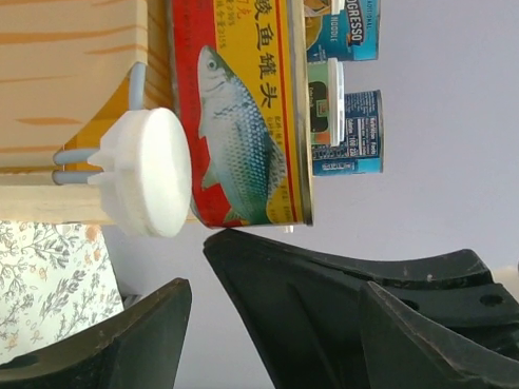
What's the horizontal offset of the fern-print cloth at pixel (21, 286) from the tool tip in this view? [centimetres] 30.0 cm left.
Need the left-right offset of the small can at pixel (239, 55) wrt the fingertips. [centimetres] 0.9 cm left.
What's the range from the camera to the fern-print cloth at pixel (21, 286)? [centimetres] Approximately 48.0 cm.
